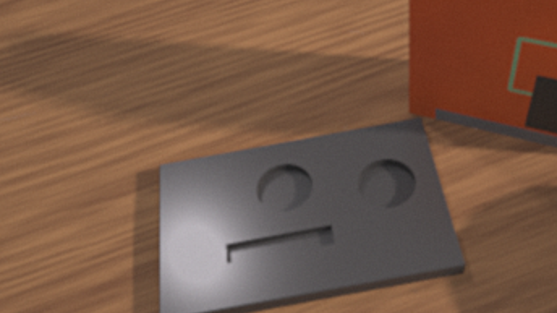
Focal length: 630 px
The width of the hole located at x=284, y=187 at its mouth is 2.5 centimetres.
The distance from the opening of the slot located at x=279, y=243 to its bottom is 0.4 centimetres.
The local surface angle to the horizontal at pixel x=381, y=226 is 0 degrees.
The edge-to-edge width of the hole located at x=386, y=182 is 2.6 centimetres.
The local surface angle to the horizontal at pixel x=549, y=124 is 90 degrees.
